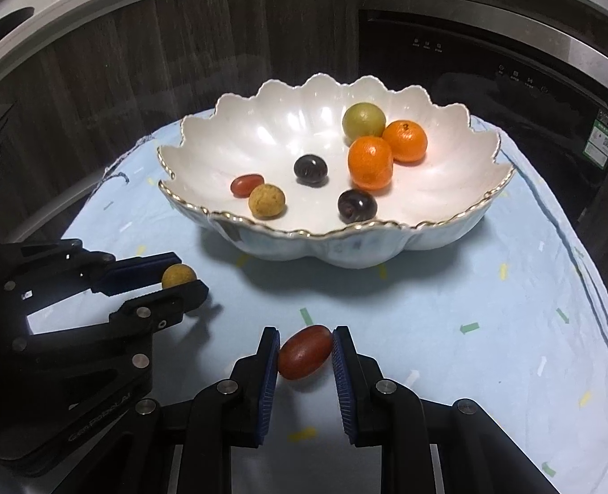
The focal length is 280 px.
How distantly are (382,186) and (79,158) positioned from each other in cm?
56.7

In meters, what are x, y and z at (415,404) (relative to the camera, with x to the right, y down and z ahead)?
(0.031, 0.044, 0.063)

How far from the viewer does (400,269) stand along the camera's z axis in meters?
0.180

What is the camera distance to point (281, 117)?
30.0cm

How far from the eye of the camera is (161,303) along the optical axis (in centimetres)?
12.1

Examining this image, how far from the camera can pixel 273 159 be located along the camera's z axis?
0.280 m

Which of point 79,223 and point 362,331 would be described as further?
point 79,223

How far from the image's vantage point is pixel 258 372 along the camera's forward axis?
0.083 meters

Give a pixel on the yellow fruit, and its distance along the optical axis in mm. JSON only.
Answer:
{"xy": [178, 274], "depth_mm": 146}

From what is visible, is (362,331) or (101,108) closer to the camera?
(362,331)

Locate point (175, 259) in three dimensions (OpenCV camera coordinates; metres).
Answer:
(-0.080, 0.007, 0.157)

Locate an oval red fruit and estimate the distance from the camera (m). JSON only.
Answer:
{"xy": [304, 352], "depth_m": 0.108}

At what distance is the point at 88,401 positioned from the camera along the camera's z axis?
0.192ft

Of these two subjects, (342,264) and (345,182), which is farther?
(345,182)

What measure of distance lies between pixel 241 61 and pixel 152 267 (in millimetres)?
530

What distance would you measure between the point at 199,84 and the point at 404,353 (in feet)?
1.905

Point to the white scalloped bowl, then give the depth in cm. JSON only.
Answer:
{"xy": [457, 230], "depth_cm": 13.0}

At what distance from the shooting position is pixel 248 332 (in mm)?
156

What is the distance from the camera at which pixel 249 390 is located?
75 millimetres

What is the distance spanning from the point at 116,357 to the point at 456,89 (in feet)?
1.961
